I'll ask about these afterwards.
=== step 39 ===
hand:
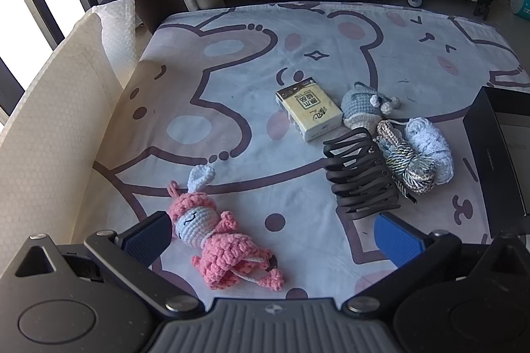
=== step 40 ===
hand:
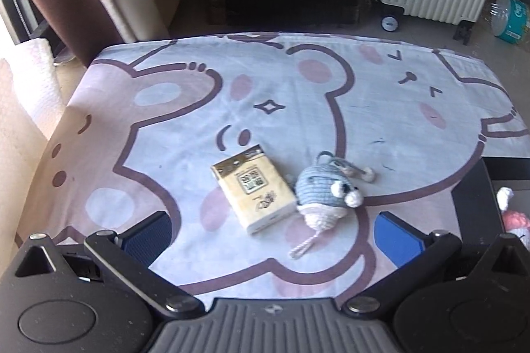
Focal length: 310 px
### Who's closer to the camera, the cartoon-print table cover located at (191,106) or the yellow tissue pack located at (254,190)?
yellow tissue pack

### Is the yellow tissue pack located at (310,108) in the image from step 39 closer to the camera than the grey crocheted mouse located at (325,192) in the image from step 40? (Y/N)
N

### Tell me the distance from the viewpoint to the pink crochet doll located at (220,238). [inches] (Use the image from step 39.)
10.7

